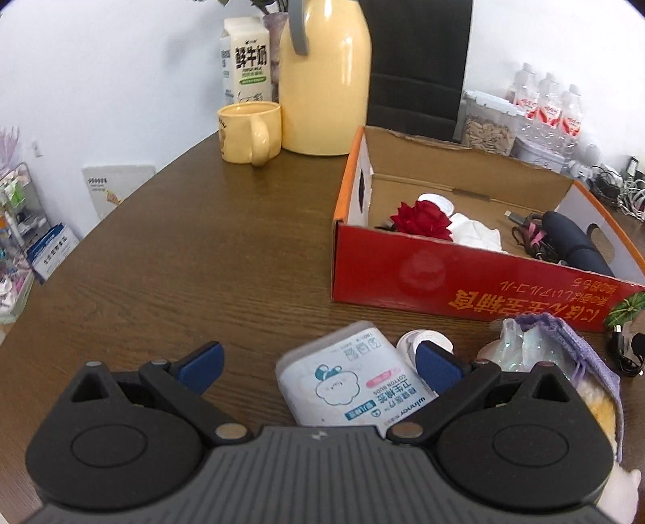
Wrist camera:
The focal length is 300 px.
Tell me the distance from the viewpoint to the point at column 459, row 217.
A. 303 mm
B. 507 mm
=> A.
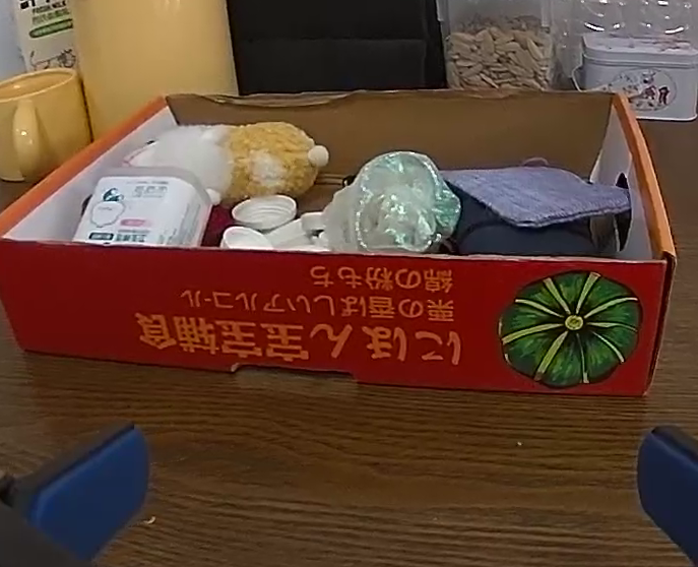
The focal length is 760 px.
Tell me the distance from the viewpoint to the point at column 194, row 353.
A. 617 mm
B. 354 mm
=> B.
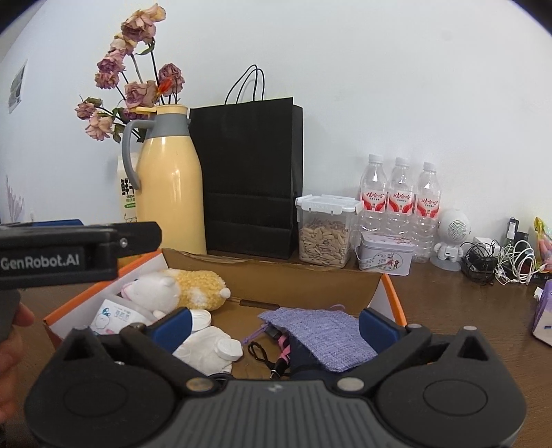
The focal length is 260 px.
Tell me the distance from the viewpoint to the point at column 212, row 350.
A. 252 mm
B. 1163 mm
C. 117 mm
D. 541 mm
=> A.
